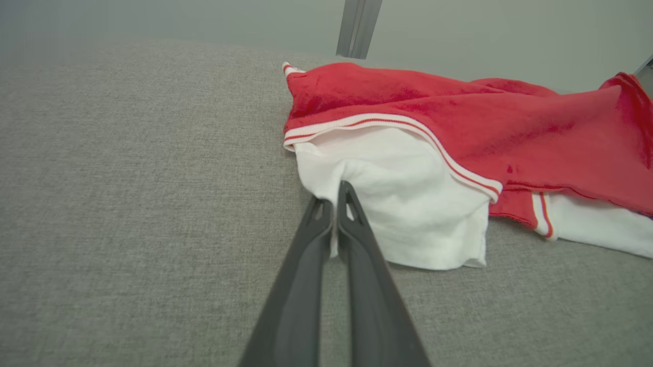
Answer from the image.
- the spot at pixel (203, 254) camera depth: 5 inches
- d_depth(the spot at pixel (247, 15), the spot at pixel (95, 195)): 16 inches
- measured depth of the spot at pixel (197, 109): 8 inches
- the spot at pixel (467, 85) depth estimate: 8 inches
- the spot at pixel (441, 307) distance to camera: 5 inches
